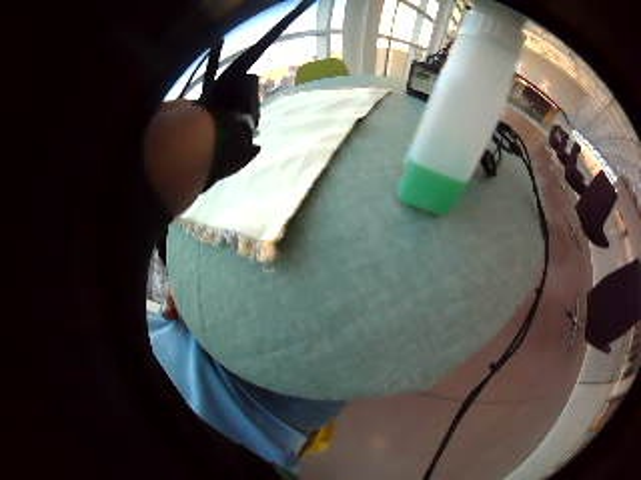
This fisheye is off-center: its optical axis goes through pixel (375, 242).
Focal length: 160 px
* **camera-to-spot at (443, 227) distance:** 14 cm
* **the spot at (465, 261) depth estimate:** 13 cm
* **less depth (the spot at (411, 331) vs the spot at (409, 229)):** The spot at (411, 331)
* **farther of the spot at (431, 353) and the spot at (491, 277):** The spot at (491, 277)
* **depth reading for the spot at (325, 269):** 13 cm
